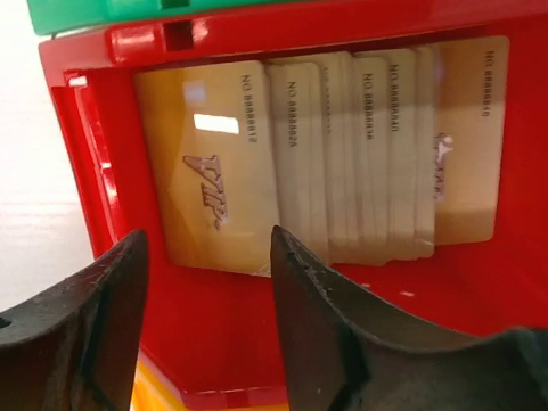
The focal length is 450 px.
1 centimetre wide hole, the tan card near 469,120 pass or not no
